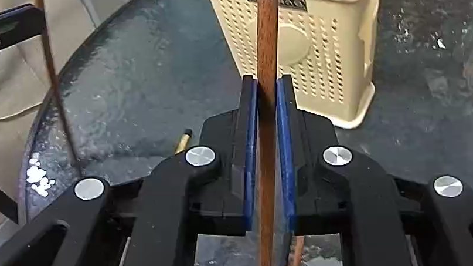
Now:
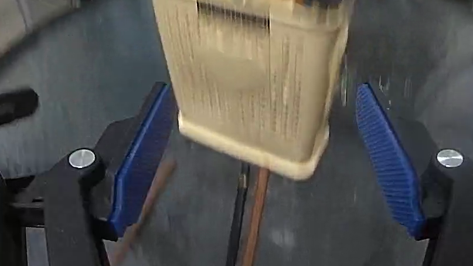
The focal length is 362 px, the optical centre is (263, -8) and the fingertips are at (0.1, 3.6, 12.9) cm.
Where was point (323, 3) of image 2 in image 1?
out of view
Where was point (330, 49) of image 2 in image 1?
[361, 17]
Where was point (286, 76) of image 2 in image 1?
[326, 44]
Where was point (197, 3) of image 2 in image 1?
out of view
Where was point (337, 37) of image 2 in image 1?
[368, 6]
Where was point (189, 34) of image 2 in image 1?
[242, 18]
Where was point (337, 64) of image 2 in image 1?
[373, 29]
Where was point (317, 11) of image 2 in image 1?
out of view
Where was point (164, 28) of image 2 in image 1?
[220, 14]
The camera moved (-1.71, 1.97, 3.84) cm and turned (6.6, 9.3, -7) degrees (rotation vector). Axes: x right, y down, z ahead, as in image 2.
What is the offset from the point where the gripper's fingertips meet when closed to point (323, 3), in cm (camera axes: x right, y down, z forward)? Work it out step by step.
Same point in image 1: out of view, so can't triangulate
Depth ≈ 18.5 cm
Right of the camera = (x - centre x) * depth / focal length = (323 - 263) * 18.5 / 362 = 3.1 cm
Down from the camera = (y - centre y) * depth / focal length = (3 - (-8)) * 18.5 / 362 = 0.6 cm
From the fingertips = (right, down, depth) - fingertips = (3.1, 0.6, 18.5) - (0.1, 3.6, 12.9) = (3.0, -3.0, 5.6) cm
Would closing now pinch that exact spot? no
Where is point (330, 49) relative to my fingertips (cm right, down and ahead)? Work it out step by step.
Same point in image 1: (361, 17)
Lens distortion: small
Corrected for the turn = (361, 17) rotated by (-6.6, -9.3, 7) degrees = (295, 66)
Disparity in x = 295 - 330 = -35 px
Pixels from centre = 295 - 263 = 32 px
Depth = (focal length * move right - pixels from centre * move ahead) / disparity = (362 * (-1.71) - 32 * 3.84) / (-35) = (-619.02 - 122.88) / (-35) = -741.9 / (-35) = 21.2 cm
Right of the camera = (x - centre x) * depth / focal length = (330 - 263) * 21.2 / 362 = 3.9 cm
Down from the camera = (y - centre y) * depth / focal length = (49 - (-8)) * 21.2 / 362 = 3.3 cm
From the fingertips = (right, down, depth) - fingertips = (3.9, 3.3, 21.2) - (0.1, 3.6, 12.9) = (3.8, -0.3, 8.3) cm
Would closing now pinch that exact spot? no
